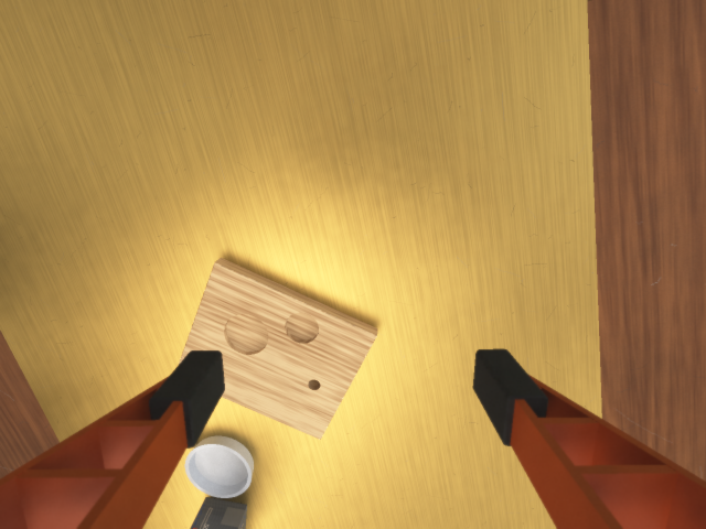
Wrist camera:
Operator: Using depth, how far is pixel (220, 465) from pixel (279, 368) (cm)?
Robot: 10.9
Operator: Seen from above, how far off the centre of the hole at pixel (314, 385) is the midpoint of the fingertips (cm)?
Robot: 9.4
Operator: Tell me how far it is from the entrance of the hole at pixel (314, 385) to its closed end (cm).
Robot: 0.9
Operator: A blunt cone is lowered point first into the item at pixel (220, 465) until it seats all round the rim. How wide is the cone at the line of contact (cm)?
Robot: 4.6
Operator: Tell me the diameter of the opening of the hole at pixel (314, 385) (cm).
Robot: 0.8
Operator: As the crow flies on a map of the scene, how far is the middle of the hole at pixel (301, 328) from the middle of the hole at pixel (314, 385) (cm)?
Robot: 4.3
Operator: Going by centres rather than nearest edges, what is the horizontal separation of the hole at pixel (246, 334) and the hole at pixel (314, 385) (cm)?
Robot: 5.7
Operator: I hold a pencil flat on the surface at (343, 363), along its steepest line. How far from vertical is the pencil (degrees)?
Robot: 90
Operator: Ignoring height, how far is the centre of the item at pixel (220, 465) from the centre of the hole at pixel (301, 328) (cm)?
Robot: 14.1
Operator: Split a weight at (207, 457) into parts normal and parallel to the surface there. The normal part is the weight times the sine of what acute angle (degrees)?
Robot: 90
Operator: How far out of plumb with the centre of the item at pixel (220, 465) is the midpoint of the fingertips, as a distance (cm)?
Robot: 20.1
